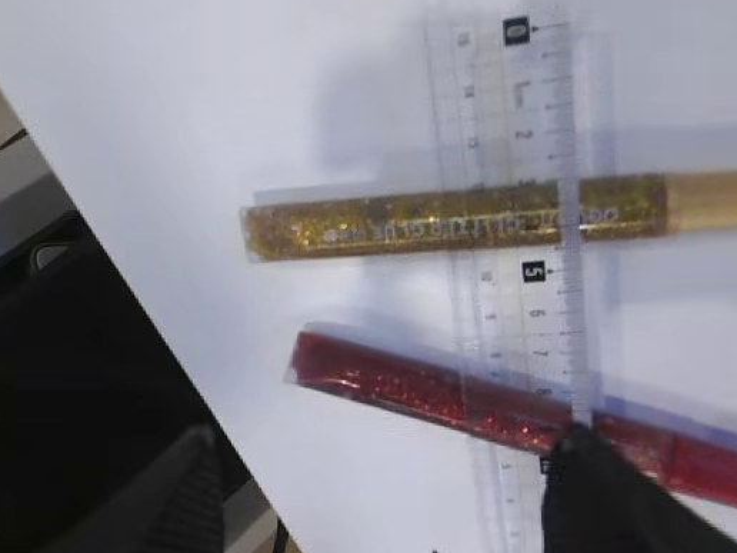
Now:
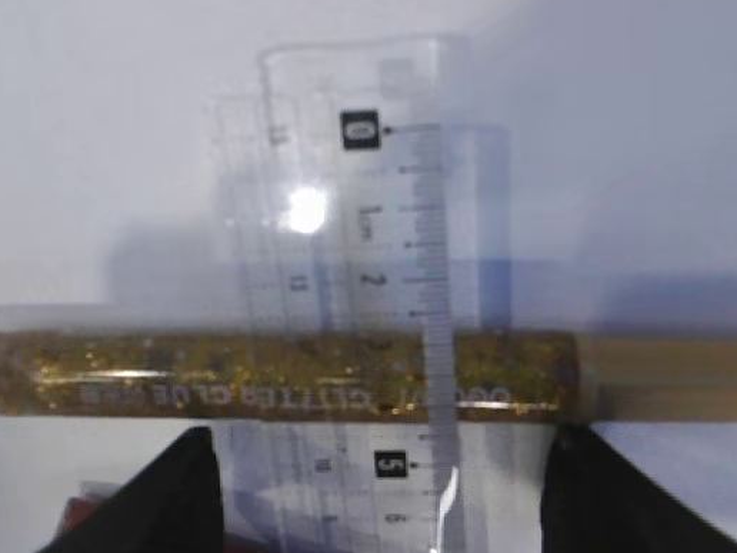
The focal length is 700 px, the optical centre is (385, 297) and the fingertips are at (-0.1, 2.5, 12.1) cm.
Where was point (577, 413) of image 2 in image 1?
[666, 226]
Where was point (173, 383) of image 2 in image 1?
[385, 224]
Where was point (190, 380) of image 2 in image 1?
[396, 221]
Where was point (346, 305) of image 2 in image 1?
[504, 154]
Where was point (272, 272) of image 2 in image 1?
[456, 135]
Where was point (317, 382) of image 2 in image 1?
[483, 215]
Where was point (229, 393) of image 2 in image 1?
[423, 228]
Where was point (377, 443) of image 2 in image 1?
[524, 257]
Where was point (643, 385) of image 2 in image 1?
[713, 202]
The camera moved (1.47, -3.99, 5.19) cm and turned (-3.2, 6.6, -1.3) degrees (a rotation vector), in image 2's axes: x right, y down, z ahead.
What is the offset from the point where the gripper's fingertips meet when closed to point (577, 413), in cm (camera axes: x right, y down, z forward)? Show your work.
In image 1: (666, 226)
Lens distortion: small
Corrected for the turn = (666, 226) rotated by (3.2, -6.6, 1.3) degrees = (580, 195)
Parallax in y = 195 - 413 = -218 px
Pixels from centre = 195 - 297 = -102 px
Depth = (focal length × move down - pixels from centre × move ahead) / parallax = (700 × (-3.99) - (-102) × 5.19) / (-218) = (-2793 - (-529.38)) / (-218) = -2263.62 / (-218) = 10.4 cm
Right of the camera = (x - centre x) × depth / focal length = (577 - 385) × 10.4 / 700 = 2.9 cm
Down from the camera = (y - centre y) × depth / focal length = (413 - 297) × 10.4 / 700 = 1.7 cm
From the fingertips = (right, down, depth) - fingertips = (2.9, 1.7, 10.4) - (-0.1, 2.5, 12.1) = (3.0, -0.8, -1.7) cm
Between the fingers? maybe
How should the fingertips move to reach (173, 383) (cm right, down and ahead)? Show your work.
In image 1: (385, 224)
Lens distortion: small
Corrected for the turn = (385, 224) rotated by (3.2, -6.6, 1.3) degrees = (306, 183)
Parallax in y = 183 - 383 = -200 px
Pixels from centre = 183 - 297 = -114 px
Depth = (focal length × move down - pixels from centre × move ahead) / parallax = (700 × (-3.99) - (-114) × 5.19) / (-200) = (-2793 - (-591.66)) / (-200) = -2201.34 / (-200) = 11.0 cm
Right of the camera = (x - centre x) × depth / focal length = (173 - 385) × 11.0 / 700 = -3.3 cm
Down from the camera = (y - centre y) × depth / focal length = (383 - 297) × 11.0 / 700 = 1.4 cm
From the fingertips = (right, down, depth) - fingertips = (-3.3, 1.4, 11.0) - (-0.1, 2.5, 12.1) = (-3.2, -1.1, -1.1) cm
Between the fingers? maybe
